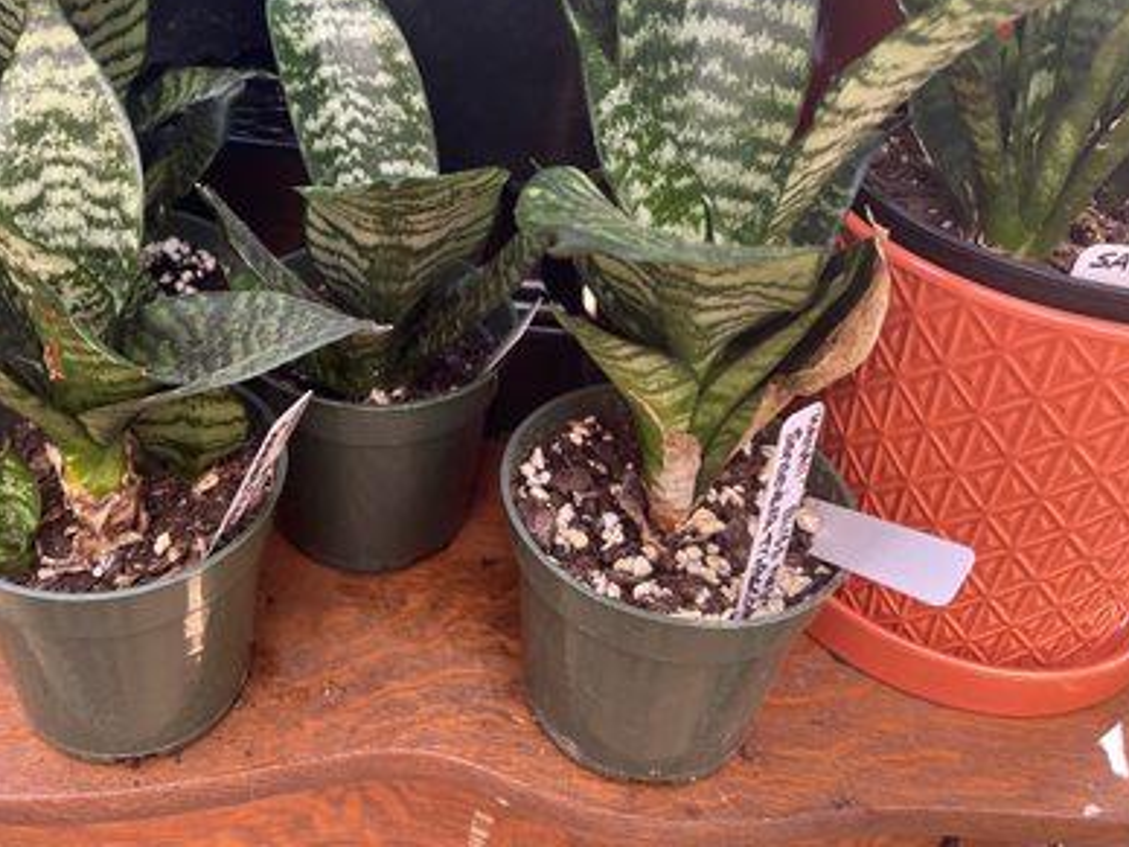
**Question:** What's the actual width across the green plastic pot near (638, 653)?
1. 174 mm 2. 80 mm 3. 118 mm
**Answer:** 3.

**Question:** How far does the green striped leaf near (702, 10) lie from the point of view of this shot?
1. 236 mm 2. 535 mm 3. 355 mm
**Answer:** 2.

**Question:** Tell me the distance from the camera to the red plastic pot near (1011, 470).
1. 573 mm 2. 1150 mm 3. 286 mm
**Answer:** 1.

